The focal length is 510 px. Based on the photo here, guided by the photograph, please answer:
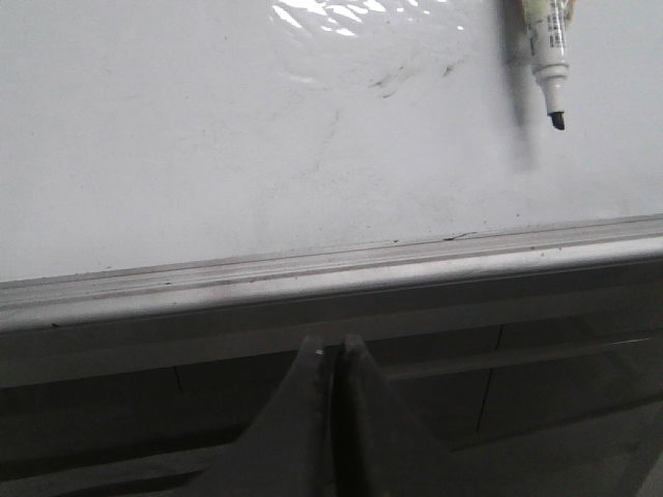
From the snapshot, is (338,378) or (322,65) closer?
(338,378)

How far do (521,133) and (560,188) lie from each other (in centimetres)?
3.1

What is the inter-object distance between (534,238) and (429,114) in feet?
0.24

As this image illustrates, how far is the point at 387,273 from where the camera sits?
0.708 feet

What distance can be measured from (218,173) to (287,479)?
0.17 m

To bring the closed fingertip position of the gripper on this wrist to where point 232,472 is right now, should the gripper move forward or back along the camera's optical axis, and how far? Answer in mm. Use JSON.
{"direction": "back", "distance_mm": 52}

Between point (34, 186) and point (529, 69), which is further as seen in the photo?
point (529, 69)

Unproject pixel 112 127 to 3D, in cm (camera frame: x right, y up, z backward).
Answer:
(-9.1, 4.2, -21.4)

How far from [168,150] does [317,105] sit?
66 mm

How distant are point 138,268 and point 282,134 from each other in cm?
8.2

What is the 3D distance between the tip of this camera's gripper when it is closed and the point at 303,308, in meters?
0.10

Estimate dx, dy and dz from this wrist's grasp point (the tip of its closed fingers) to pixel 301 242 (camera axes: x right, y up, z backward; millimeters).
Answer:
(-12, 27, -102)

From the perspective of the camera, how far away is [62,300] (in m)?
0.20

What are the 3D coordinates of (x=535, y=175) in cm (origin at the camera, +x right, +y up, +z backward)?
(9.1, 2.4, -23.1)

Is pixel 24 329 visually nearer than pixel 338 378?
No

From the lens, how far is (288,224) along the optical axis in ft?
0.72

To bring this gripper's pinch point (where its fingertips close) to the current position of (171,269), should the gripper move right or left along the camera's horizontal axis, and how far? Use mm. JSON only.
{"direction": "left", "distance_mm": 66}

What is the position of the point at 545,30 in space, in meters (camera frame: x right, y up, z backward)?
(0.090, 0.083, -0.217)

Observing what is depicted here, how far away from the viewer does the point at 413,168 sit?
0.740 ft

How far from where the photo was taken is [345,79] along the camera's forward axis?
0.23m

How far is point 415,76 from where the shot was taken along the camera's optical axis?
22.9 centimetres

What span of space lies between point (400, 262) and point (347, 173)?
0.04m

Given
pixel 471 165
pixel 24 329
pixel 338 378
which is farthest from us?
pixel 471 165

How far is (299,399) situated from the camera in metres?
0.09

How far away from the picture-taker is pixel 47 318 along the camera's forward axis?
201 millimetres

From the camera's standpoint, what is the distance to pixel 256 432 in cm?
7.5

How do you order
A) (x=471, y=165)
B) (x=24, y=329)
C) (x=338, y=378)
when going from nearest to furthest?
(x=338, y=378), (x=24, y=329), (x=471, y=165)
